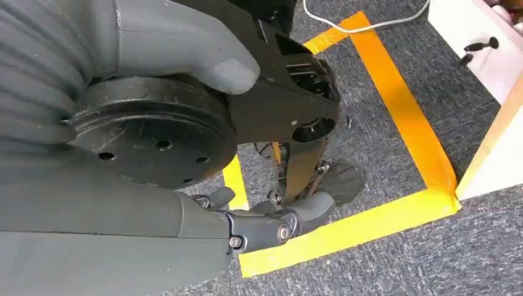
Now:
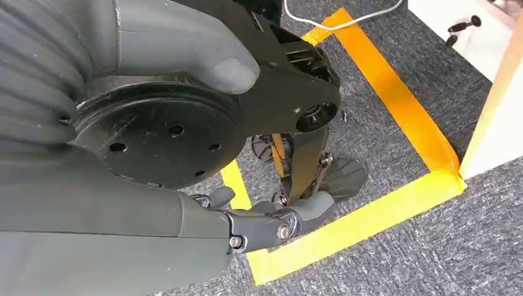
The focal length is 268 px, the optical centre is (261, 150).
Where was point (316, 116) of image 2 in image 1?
[314, 127]
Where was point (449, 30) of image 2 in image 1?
[466, 49]
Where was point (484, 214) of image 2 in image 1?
[474, 236]
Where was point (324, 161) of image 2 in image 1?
[320, 168]
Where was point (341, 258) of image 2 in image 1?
[329, 262]
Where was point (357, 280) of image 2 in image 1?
[341, 284]
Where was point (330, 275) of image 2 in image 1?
[316, 277]
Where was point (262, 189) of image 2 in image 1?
[259, 184]
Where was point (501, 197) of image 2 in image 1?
[493, 222]
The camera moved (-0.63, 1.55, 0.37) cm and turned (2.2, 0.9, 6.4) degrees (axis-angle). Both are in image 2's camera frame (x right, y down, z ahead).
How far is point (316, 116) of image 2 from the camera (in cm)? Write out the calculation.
In image 1: (314, 127)
Lens distortion: small
With the camera's turn undone = (314, 127) rotated by (-2.2, -0.9, -6.4) degrees = (307, 132)
Disparity in y = 132 - 116 = 16 px
Pixels from centre = 132 - 150 = -18 px
Depth = (focal length * move down - pixels from centre * move ahead) / disparity = (268 * 1.55 - (-18) * 0.37) / 16 = (415.4 - (-6.66)) / 16 = 422.06 / 16 = 26.4 cm
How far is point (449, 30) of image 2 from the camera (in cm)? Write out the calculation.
In image 1: (466, 49)
Lens distortion: small
With the camera's turn undone = (466, 49) rotated by (-2.2, -0.9, -6.4) degrees = (445, 40)
Disparity in y = 40 - 30 = 10 px
Pixels from centre = 40 - 150 = -110 px
Depth = (focal length * move down - pixels from centre * move ahead) / disparity = (268 * 1.55 - (-110) * 0.37) / 10 = (415.4 - (-40.7)) / 10 = 456.1 / 10 = 45.6 cm
